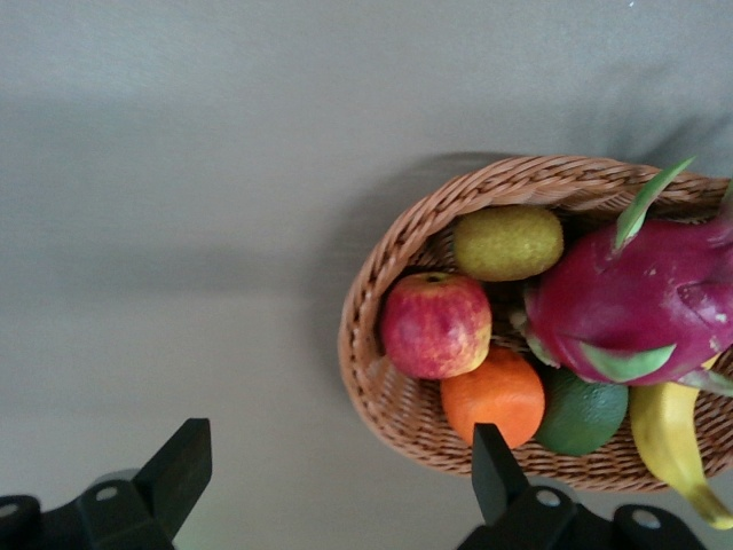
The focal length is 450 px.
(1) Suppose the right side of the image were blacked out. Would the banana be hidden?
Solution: Yes
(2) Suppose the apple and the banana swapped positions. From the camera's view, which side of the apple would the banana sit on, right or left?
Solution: Left
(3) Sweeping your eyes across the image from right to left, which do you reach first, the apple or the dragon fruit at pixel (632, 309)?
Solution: The dragon fruit
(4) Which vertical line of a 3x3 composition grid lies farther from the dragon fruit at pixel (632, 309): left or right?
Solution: Left
